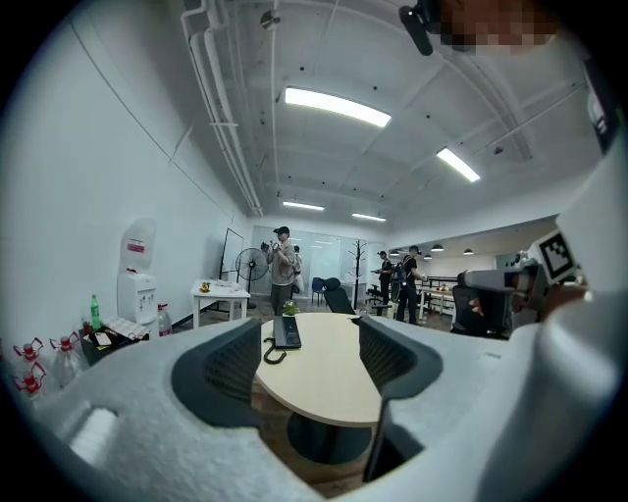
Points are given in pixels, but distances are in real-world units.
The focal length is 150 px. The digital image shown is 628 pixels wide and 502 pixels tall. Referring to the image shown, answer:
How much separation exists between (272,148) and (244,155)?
2.439ft

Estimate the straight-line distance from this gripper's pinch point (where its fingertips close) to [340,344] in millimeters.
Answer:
722

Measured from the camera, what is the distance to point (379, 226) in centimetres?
615.6

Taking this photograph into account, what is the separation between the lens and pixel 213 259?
276.0 cm

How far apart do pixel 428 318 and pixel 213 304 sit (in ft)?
16.96

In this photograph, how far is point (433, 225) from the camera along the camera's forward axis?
4.04 metres

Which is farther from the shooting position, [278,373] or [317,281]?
[317,281]

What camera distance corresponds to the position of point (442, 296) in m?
3.25

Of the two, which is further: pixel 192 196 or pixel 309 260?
pixel 309 260

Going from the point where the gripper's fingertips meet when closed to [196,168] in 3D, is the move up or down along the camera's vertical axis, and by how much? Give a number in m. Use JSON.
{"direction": "up", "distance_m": 1.266}

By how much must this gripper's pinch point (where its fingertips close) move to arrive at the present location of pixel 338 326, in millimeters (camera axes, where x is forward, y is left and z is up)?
(818, -154, -478)

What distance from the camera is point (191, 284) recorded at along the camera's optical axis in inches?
78.94

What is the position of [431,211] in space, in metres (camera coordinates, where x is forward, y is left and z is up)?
(4.113, -3.896, 1.214)

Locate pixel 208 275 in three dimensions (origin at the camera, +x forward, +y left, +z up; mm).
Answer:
(2572, 2102, -547)

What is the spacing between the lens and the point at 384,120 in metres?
1.30

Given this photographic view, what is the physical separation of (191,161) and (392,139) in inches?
143.15

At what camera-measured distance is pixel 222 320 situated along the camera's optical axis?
2.28m

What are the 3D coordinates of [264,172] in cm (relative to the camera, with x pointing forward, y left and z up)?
(395.2, 145.1, 222.1)

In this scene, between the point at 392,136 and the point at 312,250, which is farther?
the point at 312,250

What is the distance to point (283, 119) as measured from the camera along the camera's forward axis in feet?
7.42

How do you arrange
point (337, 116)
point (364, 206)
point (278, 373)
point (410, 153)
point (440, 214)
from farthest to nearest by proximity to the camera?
point (364, 206) > point (440, 214) > point (410, 153) > point (337, 116) > point (278, 373)

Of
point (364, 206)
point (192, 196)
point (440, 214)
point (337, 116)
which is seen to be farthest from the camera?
point (364, 206)

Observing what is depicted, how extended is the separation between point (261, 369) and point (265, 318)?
2.68 metres

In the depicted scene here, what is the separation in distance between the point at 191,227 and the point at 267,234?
10.519ft

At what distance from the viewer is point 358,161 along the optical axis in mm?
3287

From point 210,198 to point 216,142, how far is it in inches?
41.05

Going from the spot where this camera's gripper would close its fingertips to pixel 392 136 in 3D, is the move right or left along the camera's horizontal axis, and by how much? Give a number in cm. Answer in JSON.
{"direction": "right", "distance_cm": 157.7}
